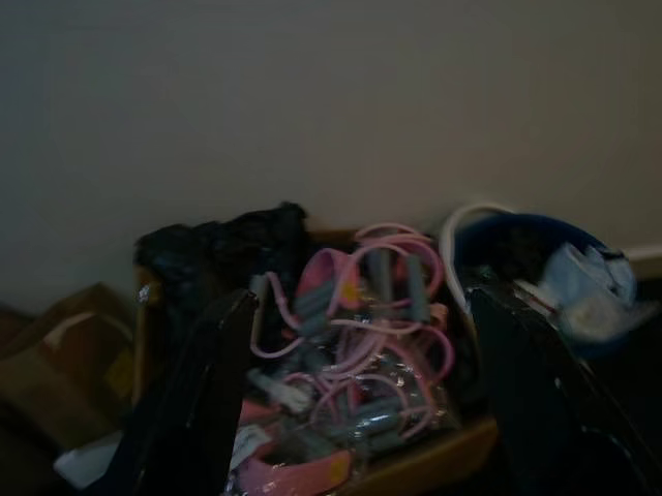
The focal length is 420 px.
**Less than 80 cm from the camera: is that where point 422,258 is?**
yes

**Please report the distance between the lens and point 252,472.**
approximately 45.7 cm

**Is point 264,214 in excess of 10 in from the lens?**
yes

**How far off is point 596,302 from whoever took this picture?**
approximately 61.4 cm

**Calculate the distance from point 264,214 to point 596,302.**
approximately 52.2 cm

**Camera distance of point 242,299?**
approximately 10.3 cm

